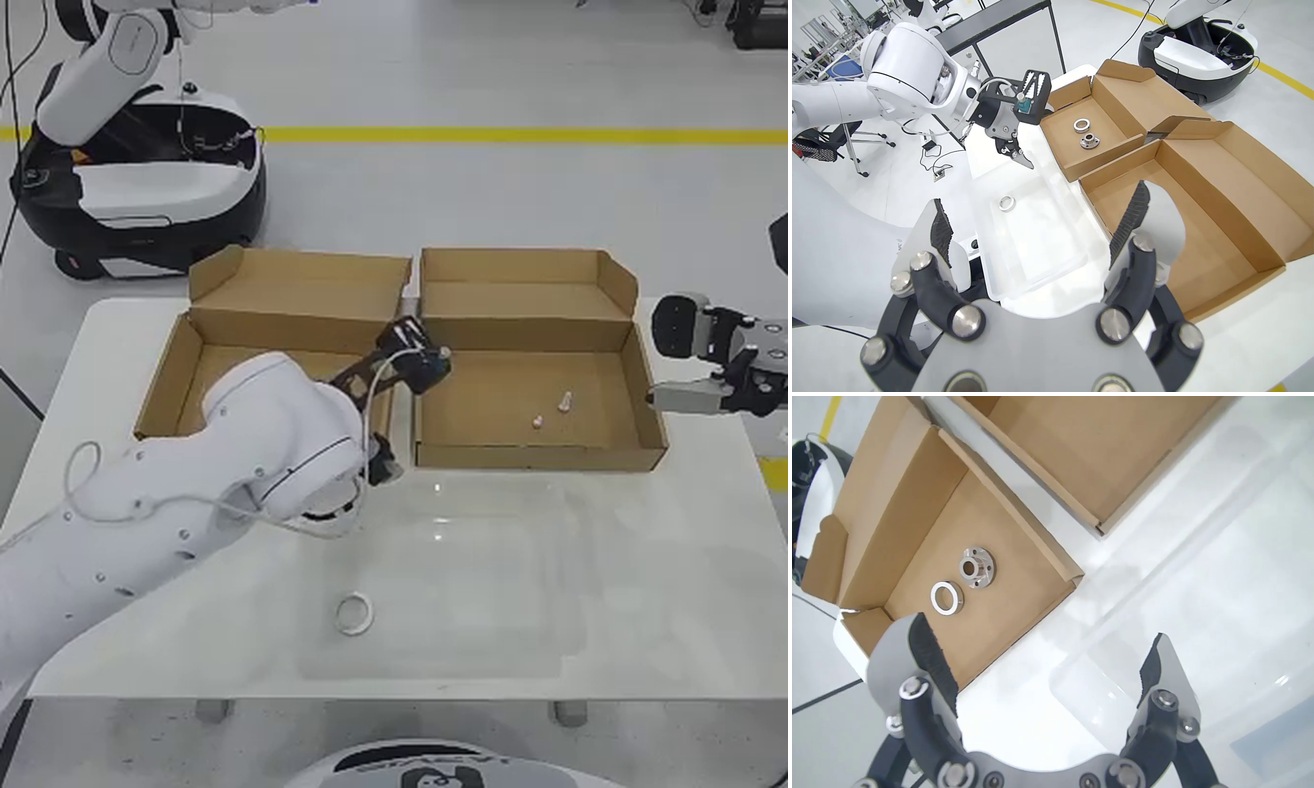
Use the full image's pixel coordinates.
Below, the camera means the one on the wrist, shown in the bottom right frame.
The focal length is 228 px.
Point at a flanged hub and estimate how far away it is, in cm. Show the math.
Location: (976, 567)
Endpoints: (972, 547), (982, 588)
Span in pixels = √((982 − 972)² + (588 − 547)²) = 42 px
Actual span ≈ 5.7 cm
Depth = focal length × actual span / span in pixels = 228 × 5.7 / 42 = 30.9 cm
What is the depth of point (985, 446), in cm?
27.3
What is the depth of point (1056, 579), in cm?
28.1
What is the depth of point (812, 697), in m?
2.11
